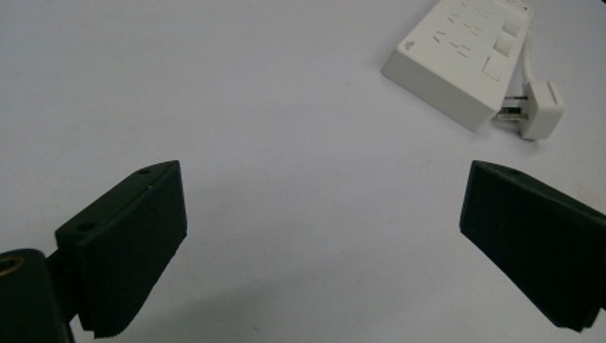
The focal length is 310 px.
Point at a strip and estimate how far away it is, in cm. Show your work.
Pixel: (460, 53)
Edge pixels: (421, 18), (564, 109)
Size in the image = √((564 - 421)² + (109 - 18)²) = 169 px
Physical size ≈ 12.6 cm
Distance = focal length × physical size / size in the image = 310 × 12.6 / 169 = 23.1 cm
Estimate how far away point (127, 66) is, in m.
0.185
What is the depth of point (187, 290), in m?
0.130
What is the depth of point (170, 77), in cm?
18.8
